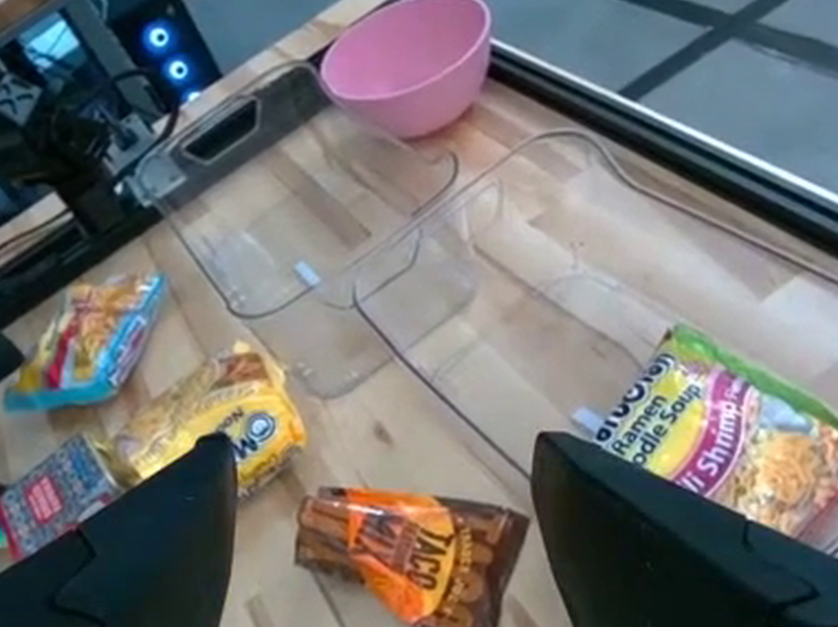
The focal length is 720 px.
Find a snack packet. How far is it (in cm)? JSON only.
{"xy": [75, 370], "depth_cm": 56.0}
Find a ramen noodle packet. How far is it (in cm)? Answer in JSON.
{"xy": [729, 432], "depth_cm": 33.2}
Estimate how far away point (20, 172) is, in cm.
61.3
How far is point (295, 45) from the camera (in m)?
0.845
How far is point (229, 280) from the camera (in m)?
0.618
